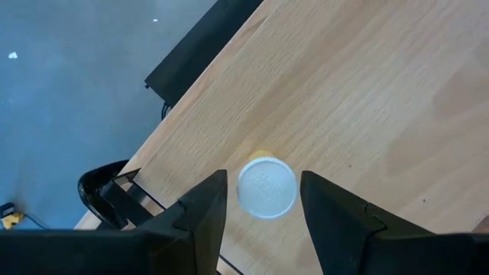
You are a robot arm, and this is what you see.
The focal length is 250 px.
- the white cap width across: 3cm
